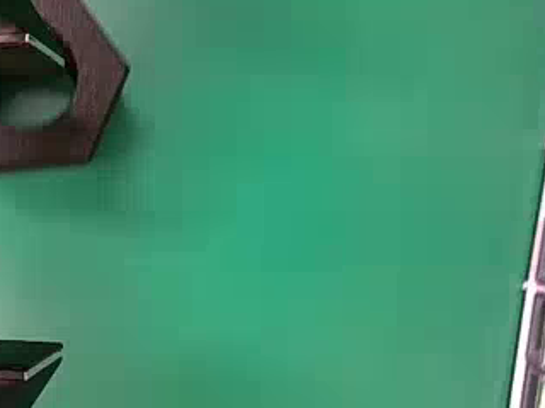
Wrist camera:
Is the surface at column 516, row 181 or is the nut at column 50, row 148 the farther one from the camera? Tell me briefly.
The surface at column 516, row 181 is the farther one.

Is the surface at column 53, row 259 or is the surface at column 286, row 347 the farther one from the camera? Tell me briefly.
The surface at column 286, row 347 is the farther one.

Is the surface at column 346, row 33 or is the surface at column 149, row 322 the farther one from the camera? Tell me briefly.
The surface at column 346, row 33 is the farther one.

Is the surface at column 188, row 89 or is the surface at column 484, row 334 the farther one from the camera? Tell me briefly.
The surface at column 484, row 334 is the farther one.

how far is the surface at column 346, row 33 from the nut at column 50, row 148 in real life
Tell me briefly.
I'd say 0.240 m.

